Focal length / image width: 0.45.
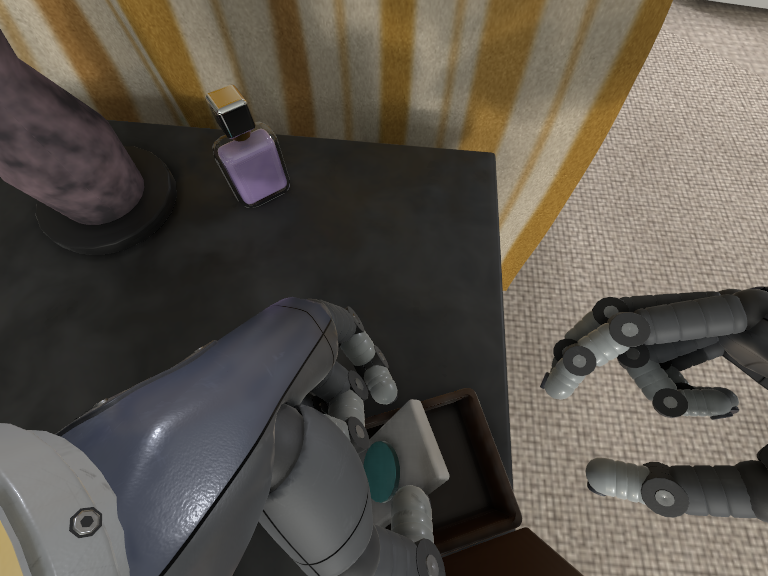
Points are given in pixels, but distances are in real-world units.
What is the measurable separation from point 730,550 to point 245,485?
107.8 cm

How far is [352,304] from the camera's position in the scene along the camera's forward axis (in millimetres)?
265

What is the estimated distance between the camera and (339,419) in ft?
0.497

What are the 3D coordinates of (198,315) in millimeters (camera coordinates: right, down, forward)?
(-132, 20, 259)

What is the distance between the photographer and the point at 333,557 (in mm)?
96

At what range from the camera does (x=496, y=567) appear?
0.151 meters

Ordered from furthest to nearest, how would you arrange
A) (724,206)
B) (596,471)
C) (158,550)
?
(724,206)
(596,471)
(158,550)

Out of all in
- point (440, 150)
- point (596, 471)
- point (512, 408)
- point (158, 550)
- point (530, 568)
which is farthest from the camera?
point (512, 408)

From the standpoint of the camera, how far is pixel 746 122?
120.6 cm

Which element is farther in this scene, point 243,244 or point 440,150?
point 440,150

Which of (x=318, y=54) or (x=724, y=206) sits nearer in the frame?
(x=318, y=54)

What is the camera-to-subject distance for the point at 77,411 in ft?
0.757

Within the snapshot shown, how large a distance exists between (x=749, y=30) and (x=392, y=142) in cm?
192.2

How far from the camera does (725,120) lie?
1207 millimetres

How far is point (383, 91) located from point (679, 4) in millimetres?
1883

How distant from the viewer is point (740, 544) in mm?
725

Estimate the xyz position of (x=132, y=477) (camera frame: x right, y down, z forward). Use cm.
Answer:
(-4.2, 3.2, 6.1)

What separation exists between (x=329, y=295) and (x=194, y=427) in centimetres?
19.7

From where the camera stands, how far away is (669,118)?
1.203 m

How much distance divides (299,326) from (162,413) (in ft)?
0.168

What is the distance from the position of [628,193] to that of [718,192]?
0.276 metres

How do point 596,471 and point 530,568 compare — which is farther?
point 596,471

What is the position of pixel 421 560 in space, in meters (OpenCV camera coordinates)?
(0.013, 0.093, 0.124)
